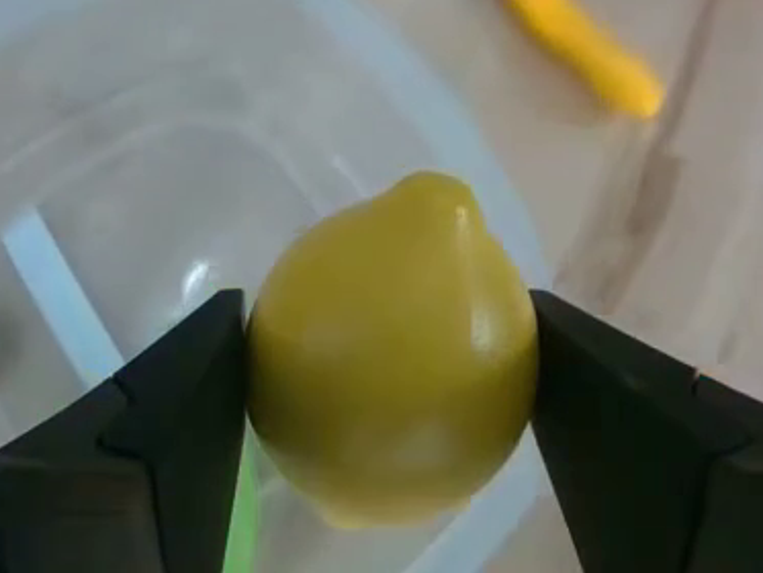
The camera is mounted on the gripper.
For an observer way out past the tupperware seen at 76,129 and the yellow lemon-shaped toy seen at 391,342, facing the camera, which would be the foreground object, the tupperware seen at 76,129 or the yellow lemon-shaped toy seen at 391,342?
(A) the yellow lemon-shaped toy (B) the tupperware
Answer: B
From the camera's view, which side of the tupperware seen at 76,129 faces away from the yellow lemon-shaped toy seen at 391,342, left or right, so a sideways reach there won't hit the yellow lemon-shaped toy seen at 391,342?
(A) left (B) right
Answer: A
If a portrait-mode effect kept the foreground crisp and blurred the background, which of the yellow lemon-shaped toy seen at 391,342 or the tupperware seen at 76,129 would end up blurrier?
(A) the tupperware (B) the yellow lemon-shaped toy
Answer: A
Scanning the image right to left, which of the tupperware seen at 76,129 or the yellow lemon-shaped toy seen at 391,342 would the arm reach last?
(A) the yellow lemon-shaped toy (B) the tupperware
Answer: B
